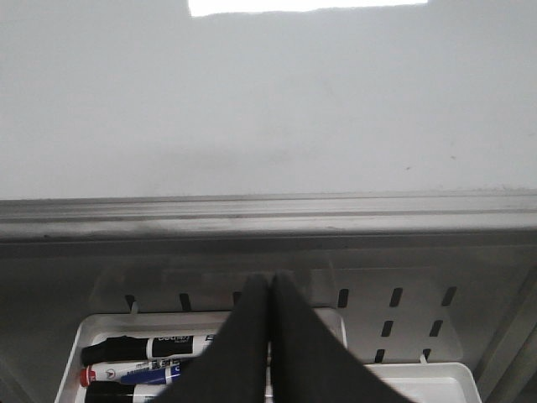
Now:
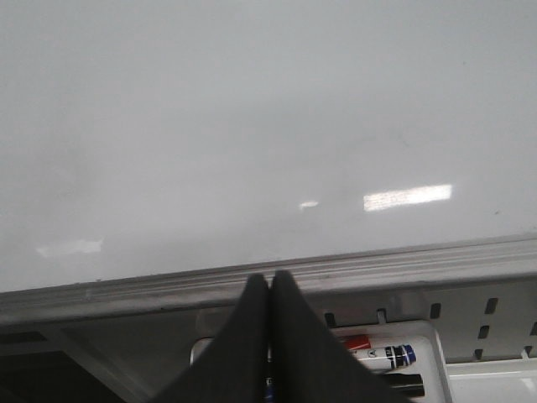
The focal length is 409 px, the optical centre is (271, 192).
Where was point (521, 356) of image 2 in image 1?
[419, 360]
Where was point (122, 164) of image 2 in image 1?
[27, 74]
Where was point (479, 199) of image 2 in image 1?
[392, 153]
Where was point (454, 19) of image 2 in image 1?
out of view
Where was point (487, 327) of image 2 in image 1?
[391, 322]
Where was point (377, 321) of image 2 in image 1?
hidden
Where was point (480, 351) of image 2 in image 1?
[382, 352]
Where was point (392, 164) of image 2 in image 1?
[315, 111]
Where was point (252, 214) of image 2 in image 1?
[167, 144]
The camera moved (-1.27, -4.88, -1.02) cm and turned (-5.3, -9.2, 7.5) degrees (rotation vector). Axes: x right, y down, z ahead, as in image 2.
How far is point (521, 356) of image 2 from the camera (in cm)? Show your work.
In image 1: (419, 360)
Lens distortion: small
With the camera's turn undone = (419, 360) rotated by (5.3, 9.2, -7.5) degrees = (512, 303)
Shift in y = 303 - 356 = -53 px
Pixels from centre = 303 - 192 = 111 px
Depth = (focal length · move down - pixels from centre · move ahead) / shift = (409 · (-4.88) - 111 · (-1.02)) / (-53) = (-1995.92 - (-113.22)) / (-53) = -1882.7 / (-53) = 35.5 cm
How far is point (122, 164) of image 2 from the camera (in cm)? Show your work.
In image 1: (27, 74)
Lens distortion: small
With the camera's turn undone = (27, 74) rotated by (5.3, 9.2, -7.5) degrees = (89, 71)
Shift in y = 71 - 164 = -93 px
Pixels from centre = 71 - 192 = -121 px
Depth = (focal length · move down - pixels from centre · move ahead) / shift = (409 · (-4.88) - (-121) · (-1.02)) / (-93) = (-1995.92 - 123.42) / (-93) = -2119.34 / (-93) = 22.8 cm
